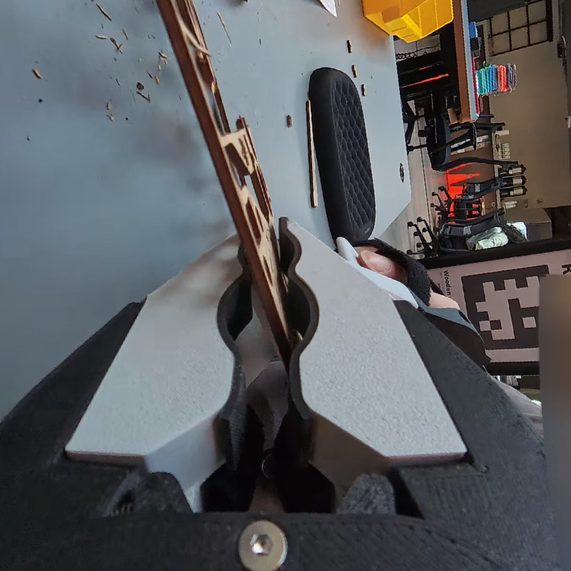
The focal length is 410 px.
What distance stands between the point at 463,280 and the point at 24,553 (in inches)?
35.32

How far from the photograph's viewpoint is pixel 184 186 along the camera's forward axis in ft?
0.70

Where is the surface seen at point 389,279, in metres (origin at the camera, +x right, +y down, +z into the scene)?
(0.052, -0.004, 0.206)

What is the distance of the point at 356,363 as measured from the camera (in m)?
0.08

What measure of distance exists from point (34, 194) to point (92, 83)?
56 mm

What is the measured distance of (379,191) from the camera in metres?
0.58

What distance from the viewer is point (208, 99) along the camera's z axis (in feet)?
0.27

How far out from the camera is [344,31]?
18.73 inches

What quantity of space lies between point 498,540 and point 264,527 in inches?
1.22

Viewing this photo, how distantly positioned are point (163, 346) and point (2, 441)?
3.0cm

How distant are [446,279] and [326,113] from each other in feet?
1.98

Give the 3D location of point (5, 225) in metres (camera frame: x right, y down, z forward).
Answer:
(-0.093, -0.021, 0.133)

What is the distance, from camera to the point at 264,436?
19.9cm

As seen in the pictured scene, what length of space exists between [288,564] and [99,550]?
2.3cm

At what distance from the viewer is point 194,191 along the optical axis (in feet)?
0.72

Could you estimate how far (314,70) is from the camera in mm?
381

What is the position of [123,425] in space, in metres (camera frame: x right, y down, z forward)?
(-0.027, 0.023, 0.070)

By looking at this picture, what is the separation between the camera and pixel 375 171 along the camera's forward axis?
57.1cm
